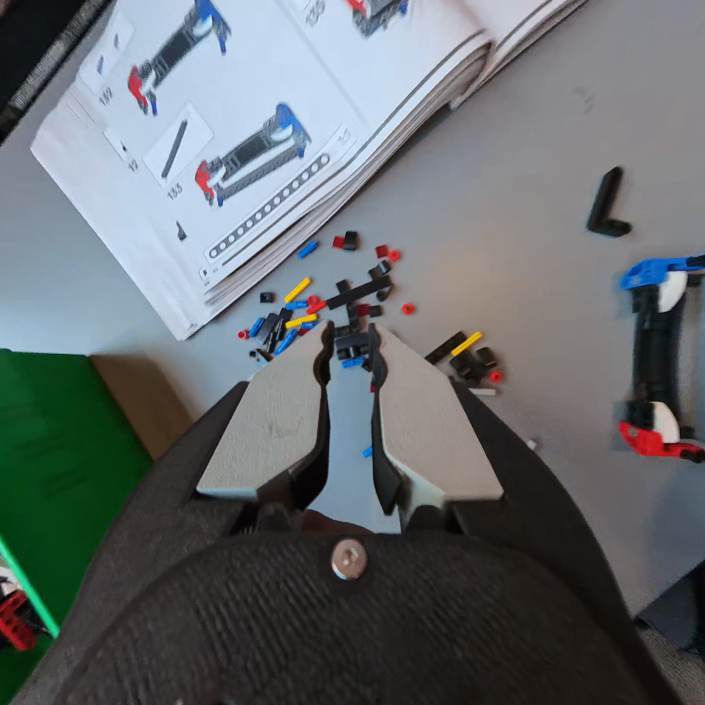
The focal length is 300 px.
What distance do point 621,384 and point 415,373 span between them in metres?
0.193

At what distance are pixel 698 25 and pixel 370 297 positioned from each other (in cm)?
26.8

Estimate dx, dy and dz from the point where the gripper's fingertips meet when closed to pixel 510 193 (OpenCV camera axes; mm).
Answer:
(108, -94, 51)

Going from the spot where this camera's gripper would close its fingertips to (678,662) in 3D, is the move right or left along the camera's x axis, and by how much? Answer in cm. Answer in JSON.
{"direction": "right", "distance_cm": 62.4}

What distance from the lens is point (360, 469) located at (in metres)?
0.220

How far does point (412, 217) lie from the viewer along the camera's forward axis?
20.9 centimetres

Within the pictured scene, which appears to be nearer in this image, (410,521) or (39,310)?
(410,521)

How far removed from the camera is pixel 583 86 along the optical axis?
0.642 feet

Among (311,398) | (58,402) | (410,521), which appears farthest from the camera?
(58,402)

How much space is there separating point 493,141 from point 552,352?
0.493 ft

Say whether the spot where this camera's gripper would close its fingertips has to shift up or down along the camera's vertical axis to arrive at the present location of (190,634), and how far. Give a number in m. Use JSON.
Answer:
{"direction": "down", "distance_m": 0.055}

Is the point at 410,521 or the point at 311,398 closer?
the point at 410,521

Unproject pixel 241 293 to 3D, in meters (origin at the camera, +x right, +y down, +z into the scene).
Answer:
(-0.080, -0.042, 0.213)

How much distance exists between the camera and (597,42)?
0.193m

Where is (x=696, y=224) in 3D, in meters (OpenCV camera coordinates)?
(0.225, -0.084, 0.193)

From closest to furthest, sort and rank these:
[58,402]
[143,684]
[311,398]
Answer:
[143,684], [311,398], [58,402]

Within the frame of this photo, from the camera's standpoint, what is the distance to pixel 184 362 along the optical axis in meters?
0.228

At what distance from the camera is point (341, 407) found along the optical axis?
0.219 m

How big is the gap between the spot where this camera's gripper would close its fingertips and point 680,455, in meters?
0.213

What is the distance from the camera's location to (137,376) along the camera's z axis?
9.09 inches

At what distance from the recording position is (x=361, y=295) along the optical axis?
0.691ft

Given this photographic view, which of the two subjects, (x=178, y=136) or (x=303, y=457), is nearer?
(x=303, y=457)

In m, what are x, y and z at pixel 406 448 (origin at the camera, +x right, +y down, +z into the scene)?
(0.013, 0.024, 0.073)

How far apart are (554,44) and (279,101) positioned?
0.186m

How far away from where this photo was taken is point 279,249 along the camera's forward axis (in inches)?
8.21

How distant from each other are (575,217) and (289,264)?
0.200m

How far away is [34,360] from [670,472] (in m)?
0.429
